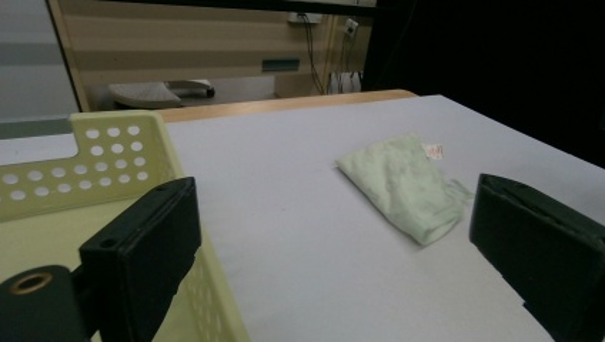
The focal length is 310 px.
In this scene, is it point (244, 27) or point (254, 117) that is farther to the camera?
point (244, 27)

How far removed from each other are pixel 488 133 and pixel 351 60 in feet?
4.458

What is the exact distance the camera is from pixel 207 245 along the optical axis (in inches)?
6.02

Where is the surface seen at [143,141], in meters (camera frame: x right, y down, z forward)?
(-0.141, -0.026, 0.272)

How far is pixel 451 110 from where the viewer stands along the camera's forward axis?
61.2 cm

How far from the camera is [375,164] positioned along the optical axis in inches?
14.29

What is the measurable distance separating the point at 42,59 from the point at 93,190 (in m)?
1.174

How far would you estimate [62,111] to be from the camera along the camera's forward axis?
3.925ft

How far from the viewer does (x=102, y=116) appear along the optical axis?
0.827 ft

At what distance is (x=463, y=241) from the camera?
29.8 cm

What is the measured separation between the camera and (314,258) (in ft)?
0.852

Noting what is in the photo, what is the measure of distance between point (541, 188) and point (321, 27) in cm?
142.2

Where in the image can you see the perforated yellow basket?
(107,151)

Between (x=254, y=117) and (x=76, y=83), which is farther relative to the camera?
(x=76, y=83)

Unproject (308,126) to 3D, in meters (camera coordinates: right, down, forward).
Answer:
(0.009, -0.069, 0.473)

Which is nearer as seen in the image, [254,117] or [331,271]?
[331,271]

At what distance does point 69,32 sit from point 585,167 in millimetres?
1511

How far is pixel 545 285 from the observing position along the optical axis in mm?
68
